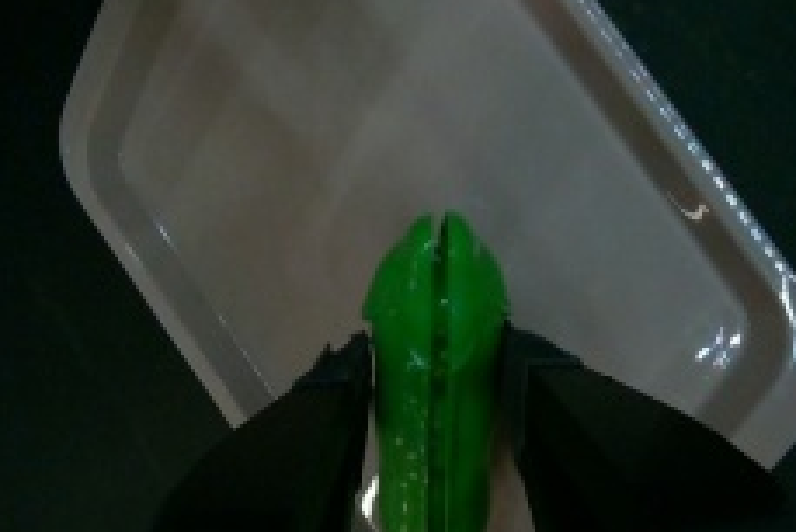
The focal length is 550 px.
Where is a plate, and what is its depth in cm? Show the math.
Position in the image: (293, 57)
Opposite edges: (192, 364), (627, 46)
Apparent span = √((627 - 192)² + (364 - 46)²) = 539 px
Physical span ≈ 16.2 cm
Depth = focal length · physical span / apparent span = 550 · 16.2 / 539 = 16.5 cm
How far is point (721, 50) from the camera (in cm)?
14.3
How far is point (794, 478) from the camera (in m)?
0.142
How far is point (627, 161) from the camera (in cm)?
15.3
